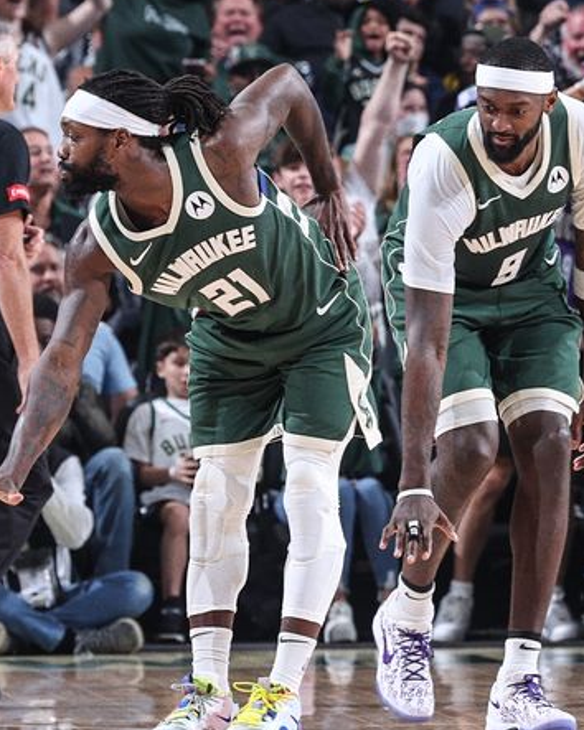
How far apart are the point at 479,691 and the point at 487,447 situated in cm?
215

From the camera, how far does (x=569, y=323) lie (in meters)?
10.1

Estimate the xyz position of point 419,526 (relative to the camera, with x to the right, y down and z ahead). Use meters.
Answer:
(0.28, 0.36, 8.56)

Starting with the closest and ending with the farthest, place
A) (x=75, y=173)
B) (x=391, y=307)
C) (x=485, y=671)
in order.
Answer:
(x=75, y=173), (x=391, y=307), (x=485, y=671)

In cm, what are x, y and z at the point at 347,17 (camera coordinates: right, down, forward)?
(30, -188, 2091)

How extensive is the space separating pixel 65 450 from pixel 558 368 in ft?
16.9

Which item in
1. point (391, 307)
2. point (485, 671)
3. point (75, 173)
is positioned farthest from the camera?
point (485, 671)

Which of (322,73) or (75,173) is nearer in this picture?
(75,173)

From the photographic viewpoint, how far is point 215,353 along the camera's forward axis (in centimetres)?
931

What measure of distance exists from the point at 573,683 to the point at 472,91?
3.50 metres

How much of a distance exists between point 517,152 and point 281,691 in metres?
1.50

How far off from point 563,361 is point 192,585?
48.5 inches

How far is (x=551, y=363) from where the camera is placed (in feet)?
32.6

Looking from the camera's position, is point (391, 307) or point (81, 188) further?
point (391, 307)

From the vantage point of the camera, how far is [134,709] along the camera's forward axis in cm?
1110

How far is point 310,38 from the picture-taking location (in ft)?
67.5

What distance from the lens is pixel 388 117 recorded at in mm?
17372

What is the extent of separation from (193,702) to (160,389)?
7.17 meters

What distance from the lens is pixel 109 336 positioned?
53.5ft

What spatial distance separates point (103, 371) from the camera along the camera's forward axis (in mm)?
16200

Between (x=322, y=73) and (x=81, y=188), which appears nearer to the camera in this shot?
(x=81, y=188)

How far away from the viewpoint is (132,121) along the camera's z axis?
337 inches

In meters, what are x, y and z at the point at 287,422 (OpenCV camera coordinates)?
(-0.01, 0.14, 9.20)
